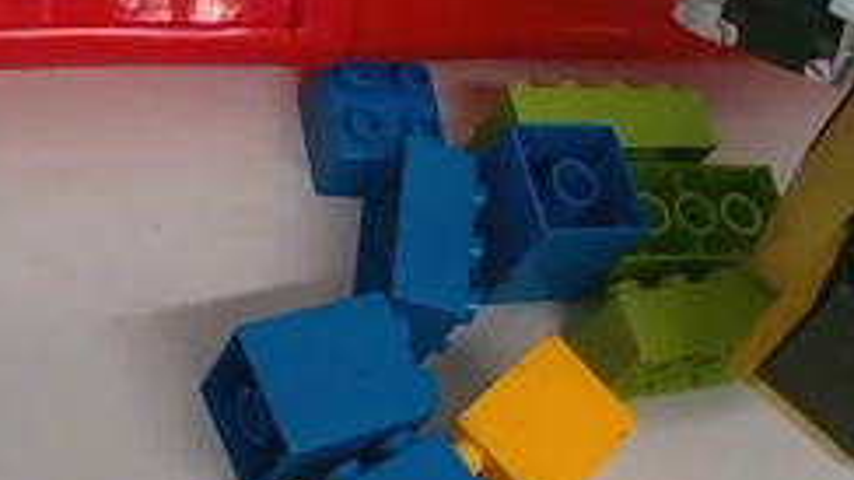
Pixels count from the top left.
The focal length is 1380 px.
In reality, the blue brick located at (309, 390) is 3cm wide.
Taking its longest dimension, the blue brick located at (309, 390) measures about 5cm.
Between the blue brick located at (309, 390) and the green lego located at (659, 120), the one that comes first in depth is the blue brick.
